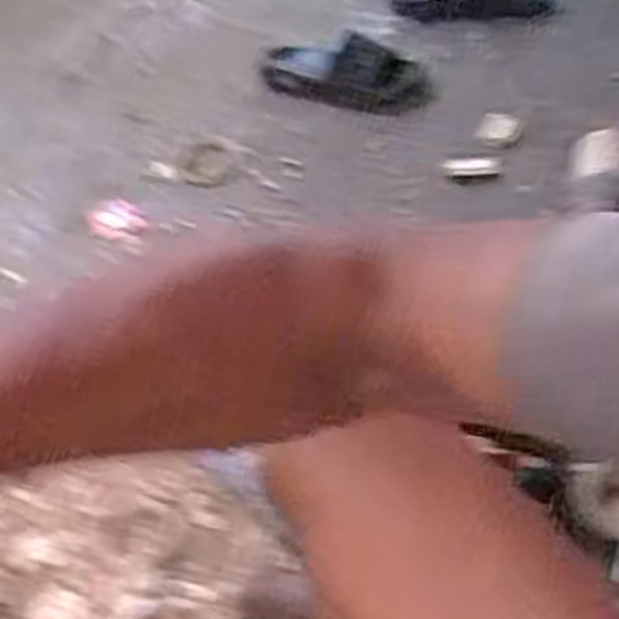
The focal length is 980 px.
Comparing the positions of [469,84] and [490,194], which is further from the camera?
[469,84]

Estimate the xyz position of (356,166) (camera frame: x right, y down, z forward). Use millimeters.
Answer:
(62, -188, 1279)

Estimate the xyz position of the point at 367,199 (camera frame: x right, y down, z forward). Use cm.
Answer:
(7.5, -14.4, 127.5)

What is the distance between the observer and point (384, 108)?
1.447 m

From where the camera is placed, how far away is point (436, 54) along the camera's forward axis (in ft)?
4.739

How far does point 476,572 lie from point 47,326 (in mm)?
831

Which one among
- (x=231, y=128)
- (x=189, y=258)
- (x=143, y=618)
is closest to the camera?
(x=143, y=618)

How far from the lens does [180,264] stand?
1.245 meters

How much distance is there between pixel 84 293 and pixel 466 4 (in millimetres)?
725

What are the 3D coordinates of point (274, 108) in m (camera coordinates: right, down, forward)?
(-0.051, -0.290, 1.400)

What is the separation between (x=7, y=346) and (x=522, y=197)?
0.688m

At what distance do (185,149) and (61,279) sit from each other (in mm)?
267

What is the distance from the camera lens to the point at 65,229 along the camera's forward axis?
1.282m

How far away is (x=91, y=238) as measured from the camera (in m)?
1.266

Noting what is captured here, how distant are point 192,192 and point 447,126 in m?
0.414

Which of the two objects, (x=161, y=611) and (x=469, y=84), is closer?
(x=161, y=611)

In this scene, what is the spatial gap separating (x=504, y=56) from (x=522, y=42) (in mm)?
35

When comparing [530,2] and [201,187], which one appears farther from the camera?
[530,2]

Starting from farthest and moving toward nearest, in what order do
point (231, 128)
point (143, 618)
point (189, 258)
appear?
1. point (231, 128)
2. point (189, 258)
3. point (143, 618)

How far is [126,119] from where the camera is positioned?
1435 millimetres

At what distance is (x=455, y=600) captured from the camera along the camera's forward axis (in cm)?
53.1

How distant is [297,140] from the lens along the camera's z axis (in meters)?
1.422

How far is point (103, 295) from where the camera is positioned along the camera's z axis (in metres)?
1.232
